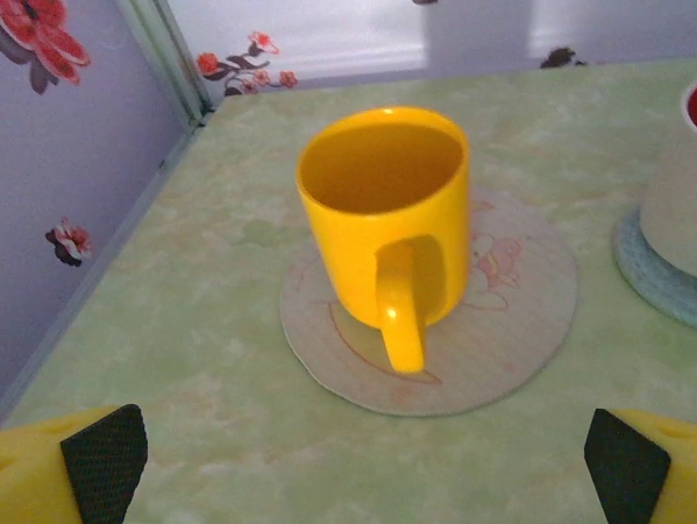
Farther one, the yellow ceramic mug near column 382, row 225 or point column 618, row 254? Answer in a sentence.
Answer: Of the yellow ceramic mug near column 382, row 225 and point column 618, row 254, the camera is farther from point column 618, row 254.
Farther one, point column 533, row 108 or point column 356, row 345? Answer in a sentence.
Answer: Of point column 533, row 108 and point column 356, row 345, the camera is farther from point column 533, row 108.
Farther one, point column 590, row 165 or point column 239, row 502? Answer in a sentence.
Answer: Of point column 590, row 165 and point column 239, row 502, the camera is farther from point column 590, row 165.
